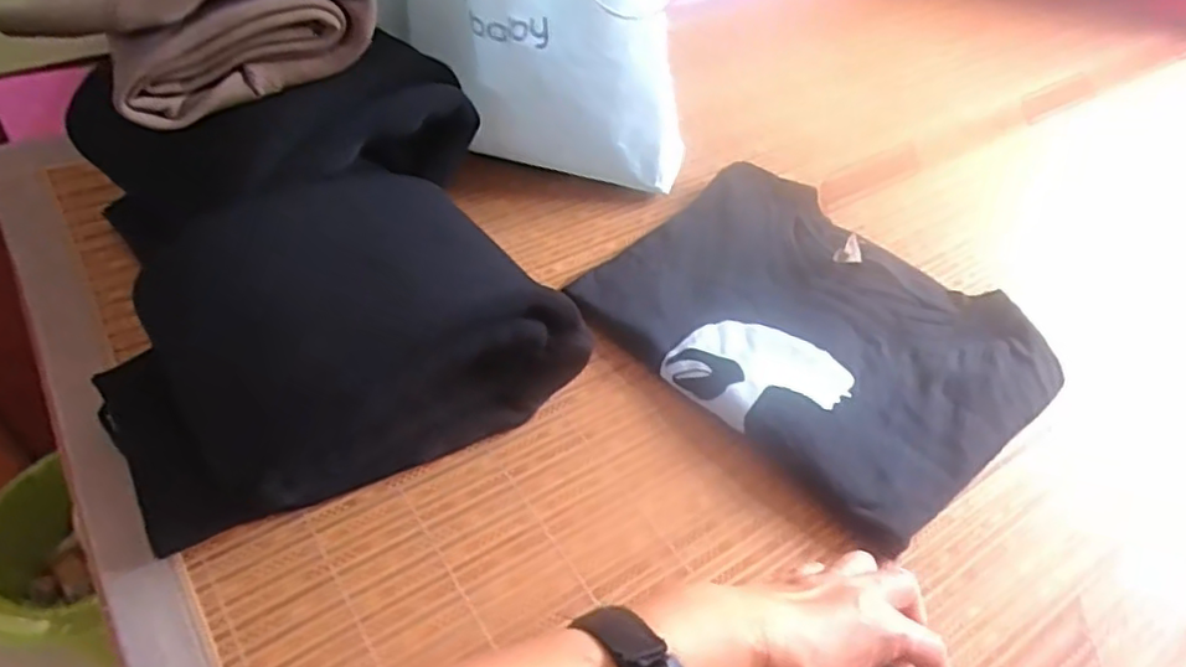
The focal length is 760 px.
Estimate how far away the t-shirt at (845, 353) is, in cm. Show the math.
Edge pixels: (675, 214), (993, 458)
True span: about 31.6 cm
Span in pixels = sqrt((993 - 675)^2 + (458 - 214)^2) = 401 px
Depth = focal length * true span / span in pixels = 760 * 31.6 / 401 = 59.9 cm
